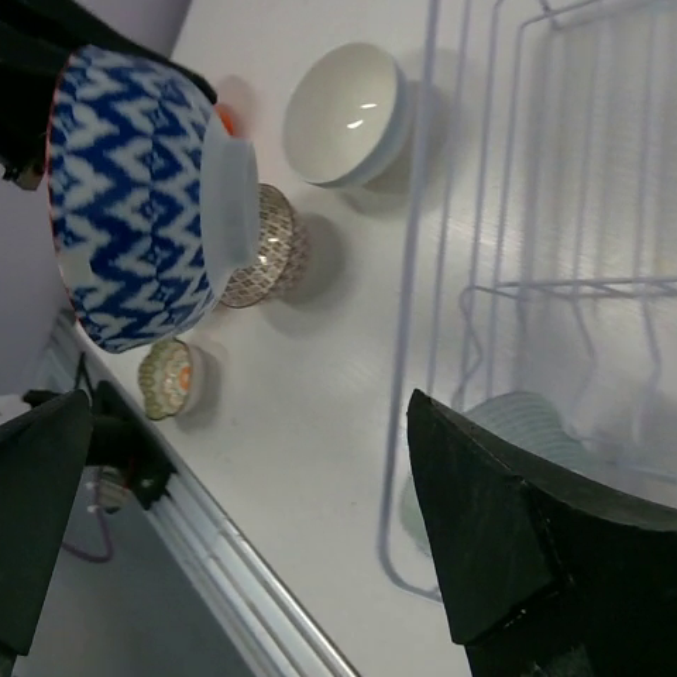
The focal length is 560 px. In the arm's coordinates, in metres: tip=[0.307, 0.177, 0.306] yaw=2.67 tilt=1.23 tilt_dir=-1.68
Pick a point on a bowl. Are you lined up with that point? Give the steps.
Bowl: at (347, 120)
Spot straight below the gripper: (528, 426)
Error right in the image ≈ -0.157 m
Error up in the image ≈ 0.276 m
Image right, in the arm's axes = (cos(yaw), sin(yaw)) = (cos(2.67), sin(2.67)) = (-0.891, 0.454)
Image up, in the arm's axes = (-sin(yaw), cos(yaw)) = (-0.454, -0.891)
Move = error right × image right + error up × image up = -0.157 × (-0.891, 0.454) + 0.276 × (-0.454, -0.891) = (0.015, -0.317) m
Goal = tip + move = (0.307, 0.177) + (0.015, -0.317) = (0.322, -0.140) m
Length of the move = √(0.015² + (-0.317)²) = 0.317 m
Lined up (within 0.02 m)? 0.317 ≥ 0.02, so no
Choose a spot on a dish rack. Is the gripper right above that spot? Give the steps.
Dish rack: at (554, 267)
Spot straight below the gripper: (528, 426)
Error right in the image ≈ -0.009 m (as if seen from straight overhead; perspective puts the point's pixel right of the landing spot)
Error up in the image ≈ 0.111 m
Image right, in the arm's axes = (cos(yaw), sin(yaw)) = (cos(2.67), sin(2.67)) = (-0.891, 0.454)
Image up, in the arm's axes = (-sin(yaw), cos(yaw)) = (-0.454, -0.891)
Move = error right × image right + error up × image up = -0.009 × (-0.891, 0.454) + 0.111 × (-0.454, -0.891) = (-0.042, -0.103) m
Goal = tip + move = (0.307, 0.177) + (-0.042, -0.103) = (0.265, 0.074) m
Length of the move = √((-0.042)² + (-0.103)²) = 0.111 m
Lined up (within 0.02 m)? 0.111 ≥ 0.02, so no
